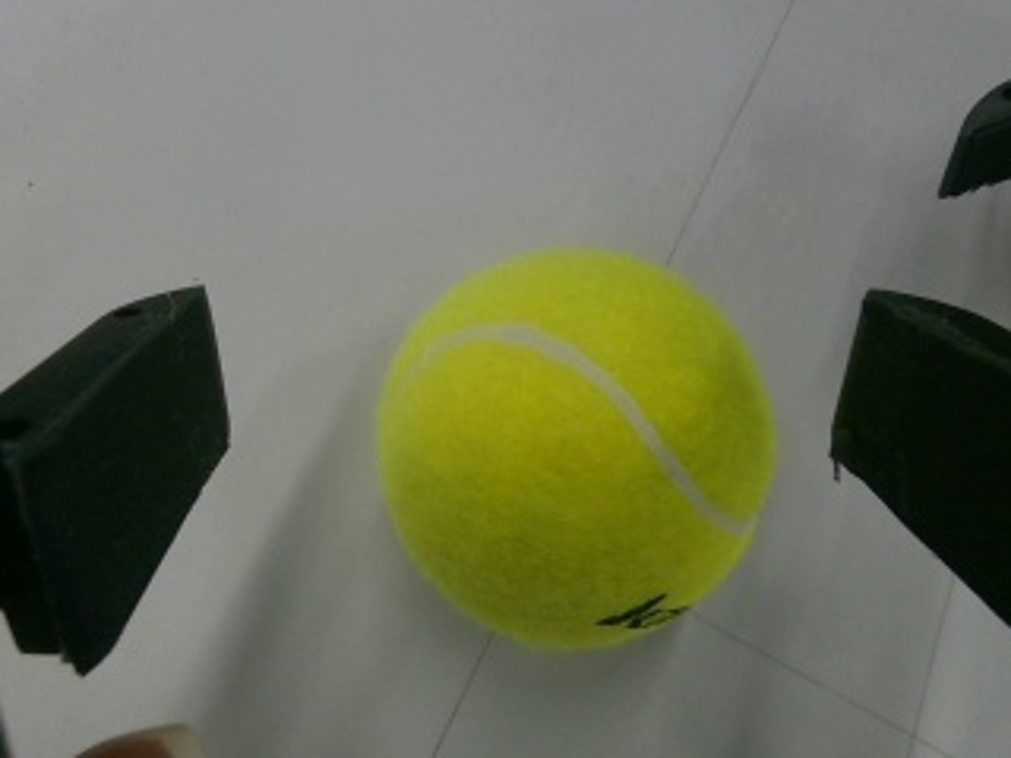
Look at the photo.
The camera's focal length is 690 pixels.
How wide does the tennis ball at (576, 434) measure?
a) 6 cm
b) 12 cm
Answer:
a
The tennis ball at (576, 434) — depth?
a) 9 cm
b) 22 cm
c) 14 cm
Answer:
a
